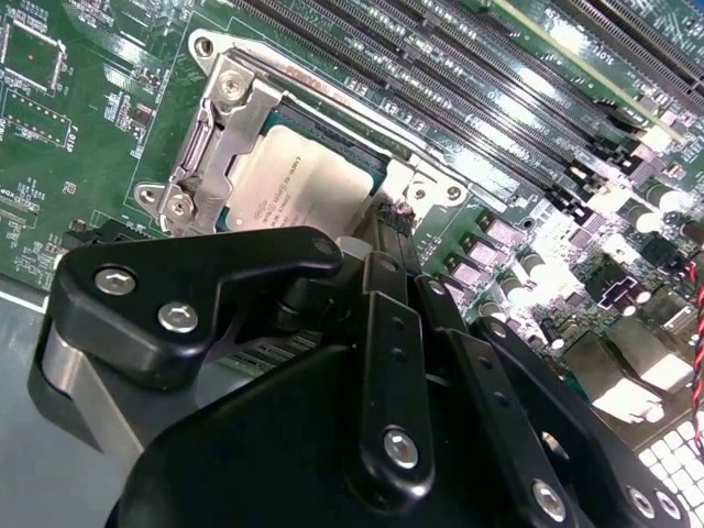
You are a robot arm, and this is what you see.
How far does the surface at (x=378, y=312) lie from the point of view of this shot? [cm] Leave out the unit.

9.2

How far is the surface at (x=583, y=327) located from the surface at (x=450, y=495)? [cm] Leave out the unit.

14.7

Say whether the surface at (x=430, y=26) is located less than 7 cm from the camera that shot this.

Nope

